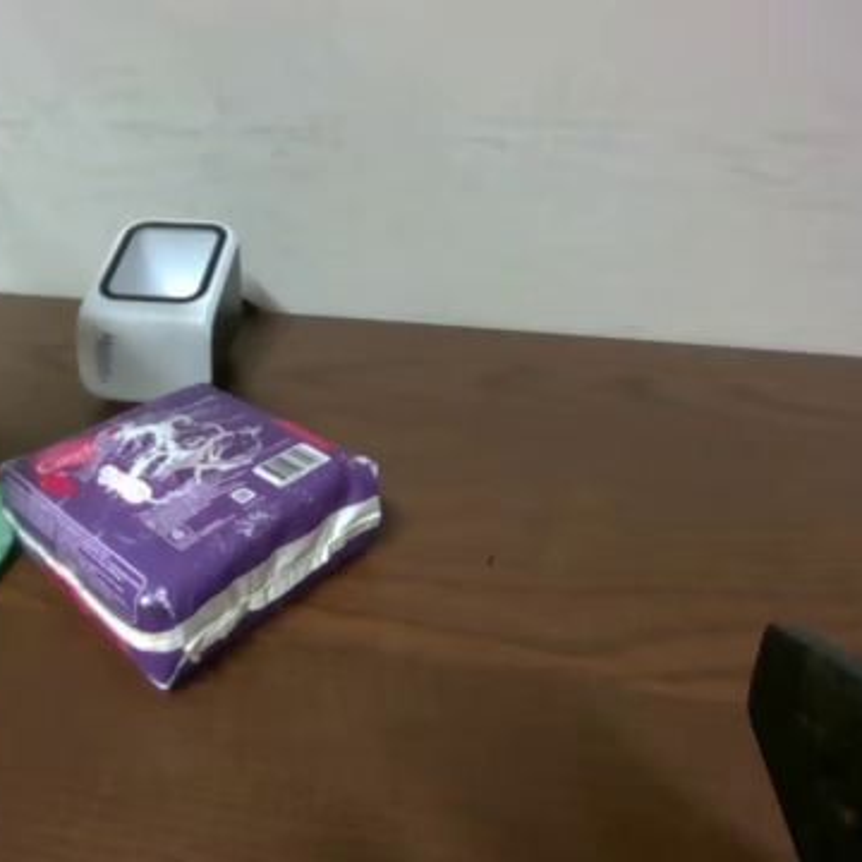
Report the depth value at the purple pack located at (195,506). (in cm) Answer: About 30.9 cm from the camera.
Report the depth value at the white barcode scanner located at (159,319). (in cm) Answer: About 46.7 cm from the camera.
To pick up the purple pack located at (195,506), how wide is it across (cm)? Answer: 11.7 cm
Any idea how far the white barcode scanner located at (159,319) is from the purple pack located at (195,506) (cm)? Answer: Somewhere around 19.2 cm.
